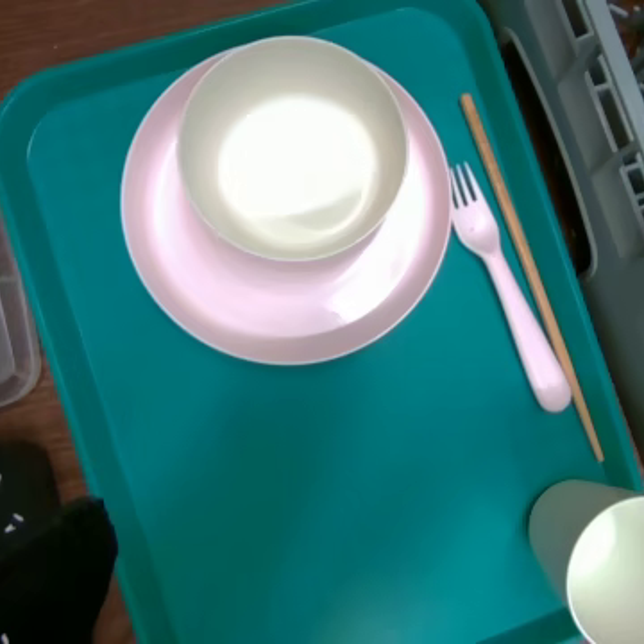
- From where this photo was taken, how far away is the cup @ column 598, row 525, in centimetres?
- 27.2 cm
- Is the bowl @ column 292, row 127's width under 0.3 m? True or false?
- true
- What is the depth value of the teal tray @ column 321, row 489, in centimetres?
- 34.3 cm
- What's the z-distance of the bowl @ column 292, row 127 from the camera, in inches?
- 13.4 in
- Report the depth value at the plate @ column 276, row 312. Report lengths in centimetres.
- 34.0 cm
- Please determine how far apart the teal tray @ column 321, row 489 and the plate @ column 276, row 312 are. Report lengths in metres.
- 0.108 m
